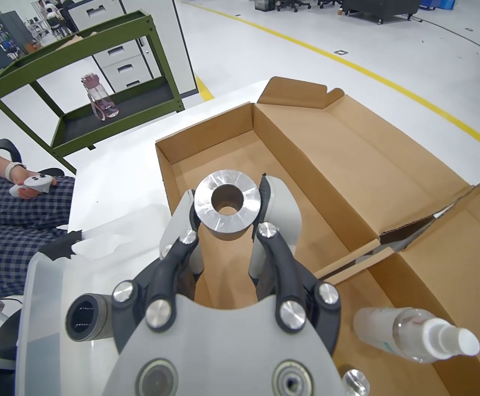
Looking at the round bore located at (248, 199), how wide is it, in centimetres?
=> 4.0 cm
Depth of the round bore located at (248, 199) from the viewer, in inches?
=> 4.3 in
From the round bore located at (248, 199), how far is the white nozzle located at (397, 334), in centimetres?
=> 15.8 cm
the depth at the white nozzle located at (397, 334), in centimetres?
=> 12.1 cm
